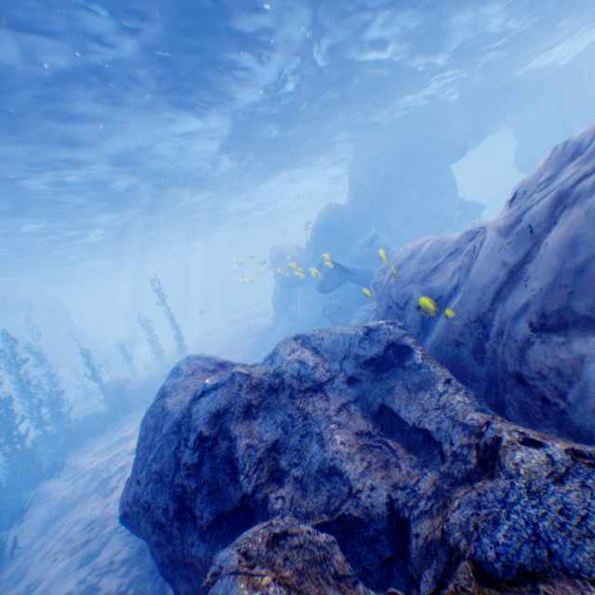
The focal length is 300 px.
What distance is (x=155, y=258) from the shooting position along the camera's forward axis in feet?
159

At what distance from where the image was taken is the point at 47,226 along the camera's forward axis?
798 inches

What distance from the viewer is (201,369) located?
6.63 metres

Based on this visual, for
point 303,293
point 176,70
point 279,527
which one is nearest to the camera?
point 279,527

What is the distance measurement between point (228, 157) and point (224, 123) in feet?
14.3

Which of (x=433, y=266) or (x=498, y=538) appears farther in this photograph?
(x=433, y=266)

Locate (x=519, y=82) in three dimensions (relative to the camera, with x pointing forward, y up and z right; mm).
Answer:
(21750, 15735, 16211)

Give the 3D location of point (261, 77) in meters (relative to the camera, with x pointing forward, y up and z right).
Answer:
(12.63, 9.34, -1.52)

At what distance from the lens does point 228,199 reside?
95.2ft

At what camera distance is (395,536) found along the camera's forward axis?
267 cm

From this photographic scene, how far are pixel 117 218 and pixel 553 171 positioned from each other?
2678 cm

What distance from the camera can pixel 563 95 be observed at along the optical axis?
952 inches

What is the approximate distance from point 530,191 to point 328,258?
23.3 ft

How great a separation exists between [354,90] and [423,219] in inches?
465

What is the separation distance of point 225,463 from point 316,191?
39.8 m

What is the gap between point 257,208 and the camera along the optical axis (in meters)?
37.7

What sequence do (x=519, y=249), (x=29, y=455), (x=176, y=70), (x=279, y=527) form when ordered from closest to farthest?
(x=279, y=527), (x=519, y=249), (x=176, y=70), (x=29, y=455)

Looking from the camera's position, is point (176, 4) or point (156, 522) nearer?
point (156, 522)

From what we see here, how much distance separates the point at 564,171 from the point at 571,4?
20869 millimetres

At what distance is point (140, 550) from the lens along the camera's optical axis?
483 cm

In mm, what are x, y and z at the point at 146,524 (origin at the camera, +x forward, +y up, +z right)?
(3818, -2917, -1939)

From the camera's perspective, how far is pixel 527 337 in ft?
10.3

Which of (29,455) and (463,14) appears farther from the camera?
(463,14)
